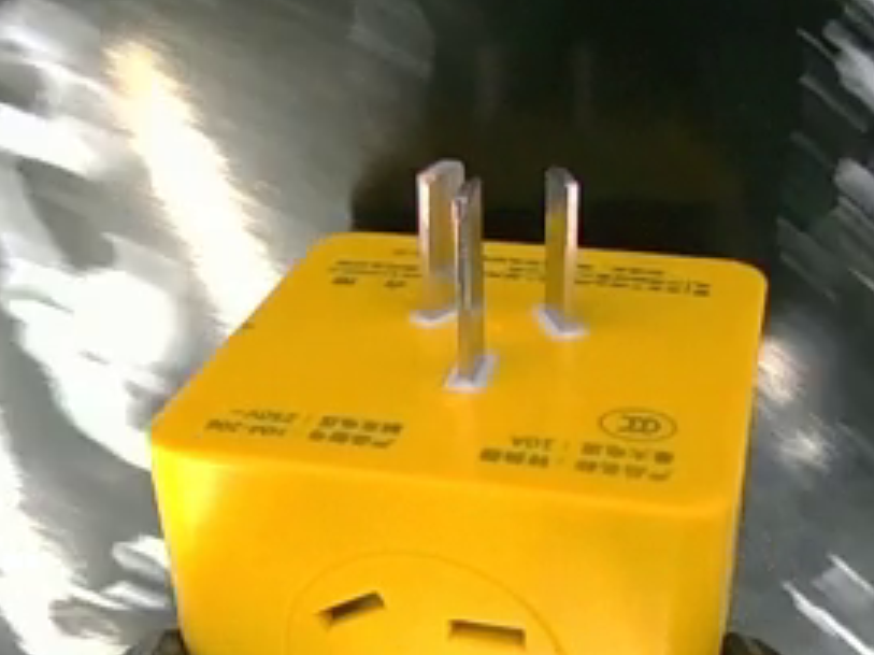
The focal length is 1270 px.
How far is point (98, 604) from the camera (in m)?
0.219
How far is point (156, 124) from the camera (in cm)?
17.5
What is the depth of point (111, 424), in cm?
20.0
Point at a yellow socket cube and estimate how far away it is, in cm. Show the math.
Pixel: (462, 556)
Edges: (156, 491), (732, 563)
Size in the image = sqrt((732 - 156)**2 + (563 - 491)**2) = 580 px
Physical size ~ 5.7 cm
Distance from the camera = focal length * physical size / size in the image = 1270 * 5.7 / 580 = 12.5 cm
